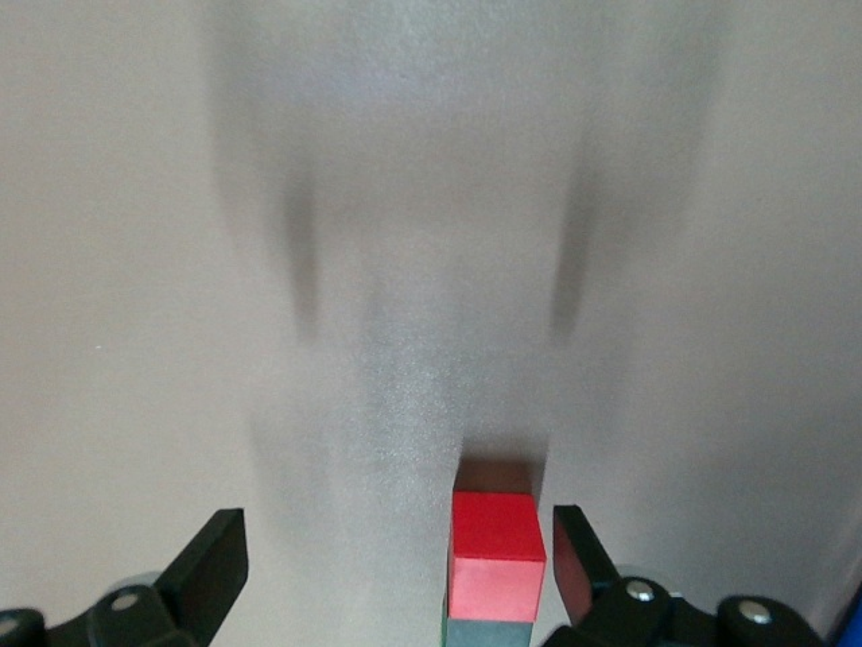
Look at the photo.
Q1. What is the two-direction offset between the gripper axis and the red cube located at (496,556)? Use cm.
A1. Right by 3 centimeters and down by 3 centimeters.

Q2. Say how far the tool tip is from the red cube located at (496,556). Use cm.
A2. 5 centimeters.

